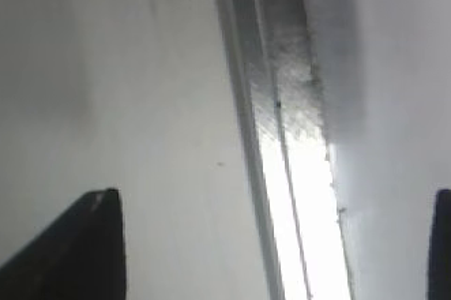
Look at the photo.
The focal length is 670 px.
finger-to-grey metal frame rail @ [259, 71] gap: 5.4 cm.
